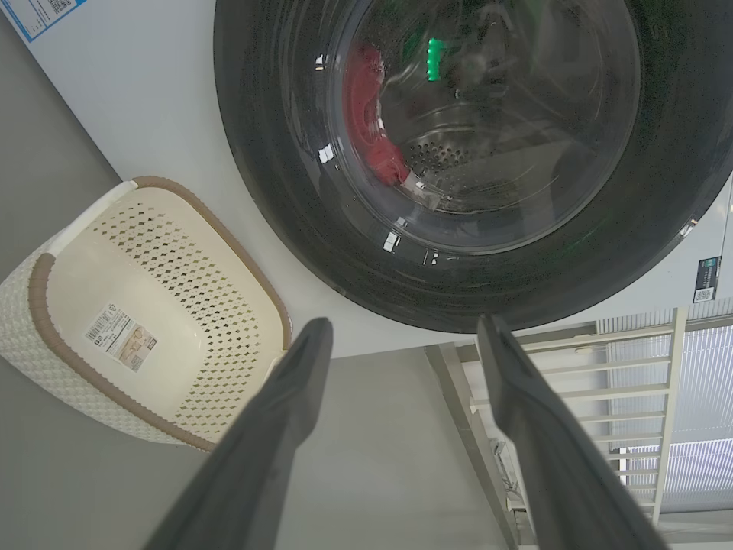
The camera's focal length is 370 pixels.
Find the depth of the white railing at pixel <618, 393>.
The white railing at pixel <618, 393> sits about 162.1cm away.
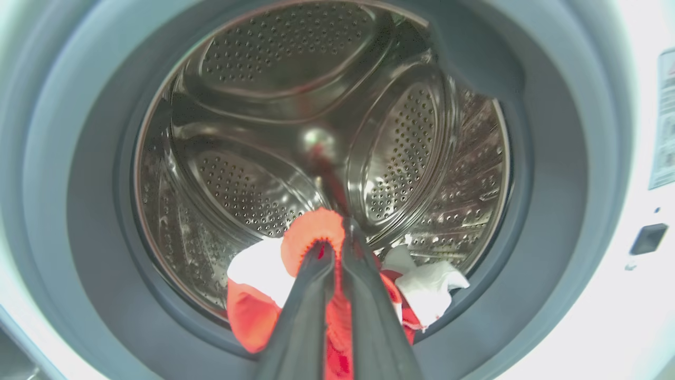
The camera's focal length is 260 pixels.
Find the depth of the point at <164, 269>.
The point at <164, 269> sits about 21.8cm away.
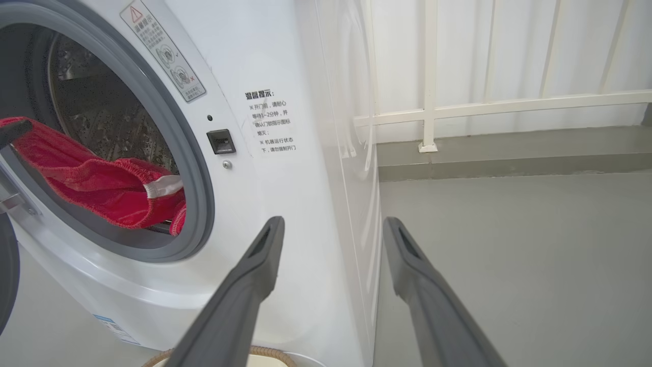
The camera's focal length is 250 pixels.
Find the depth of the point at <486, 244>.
The point at <486, 244> sits about 69.8cm away.
